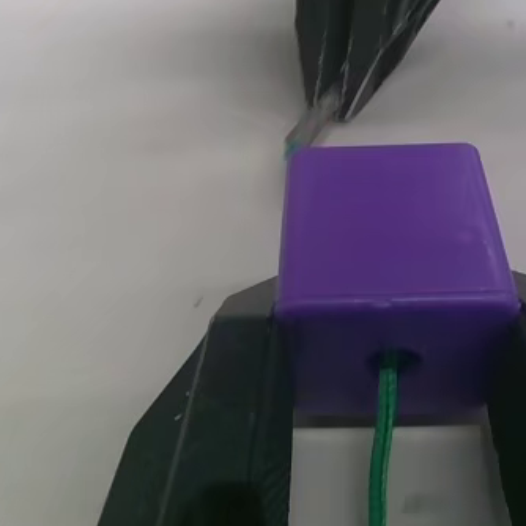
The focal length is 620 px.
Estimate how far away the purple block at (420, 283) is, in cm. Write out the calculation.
Actual size ≈ 2.9 cm
Edge pixels: (278, 287), (514, 281)
Apparent size = √((514 - 278)² + (287 - 281)²) = 236 px
Distance from the camera = focal length × actual size / apparent size = 620 × 2.9 / 236 = 7.6 cm
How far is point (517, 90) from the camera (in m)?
0.146
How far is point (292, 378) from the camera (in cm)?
8.2
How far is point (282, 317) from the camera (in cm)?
7.6
